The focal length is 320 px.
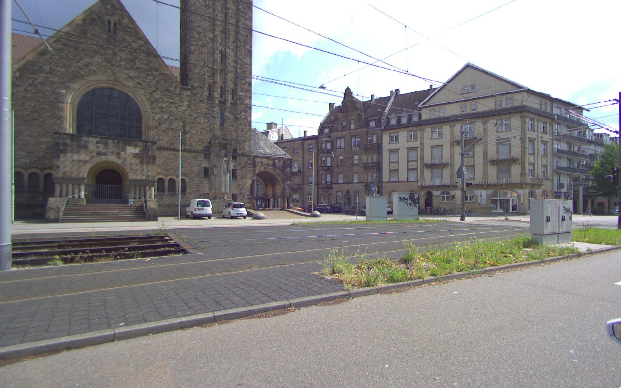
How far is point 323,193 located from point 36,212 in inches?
1939

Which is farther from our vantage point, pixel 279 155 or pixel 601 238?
pixel 279 155

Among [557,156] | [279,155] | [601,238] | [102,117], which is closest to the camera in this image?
[601,238]

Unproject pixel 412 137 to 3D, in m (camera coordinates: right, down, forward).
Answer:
(18.26, -10.42, 58.57)

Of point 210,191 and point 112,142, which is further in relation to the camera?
point 210,191

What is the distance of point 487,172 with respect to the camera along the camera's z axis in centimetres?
5133

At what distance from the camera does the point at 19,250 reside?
9480 mm

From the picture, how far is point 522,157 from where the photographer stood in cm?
4871

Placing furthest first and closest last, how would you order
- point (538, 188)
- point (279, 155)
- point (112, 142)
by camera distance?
point (538, 188)
point (279, 155)
point (112, 142)

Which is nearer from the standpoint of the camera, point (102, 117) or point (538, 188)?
point (102, 117)

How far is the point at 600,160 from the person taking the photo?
64061mm

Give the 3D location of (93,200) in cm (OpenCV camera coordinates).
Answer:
(-1884, 37, 2734)

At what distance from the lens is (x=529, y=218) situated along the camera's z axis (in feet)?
33.7

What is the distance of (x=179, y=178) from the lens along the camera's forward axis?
111ft

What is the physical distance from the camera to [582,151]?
70.4 metres

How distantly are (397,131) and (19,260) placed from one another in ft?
192

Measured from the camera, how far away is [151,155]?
28883 millimetres

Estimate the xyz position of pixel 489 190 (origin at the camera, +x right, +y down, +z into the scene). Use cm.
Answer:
(2841, -82, 5115)

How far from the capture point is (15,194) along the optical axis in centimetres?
2683

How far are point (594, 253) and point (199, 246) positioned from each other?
11.0m

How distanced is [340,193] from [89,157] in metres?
47.0

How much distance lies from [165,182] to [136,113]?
7.12 metres

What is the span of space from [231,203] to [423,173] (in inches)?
1514
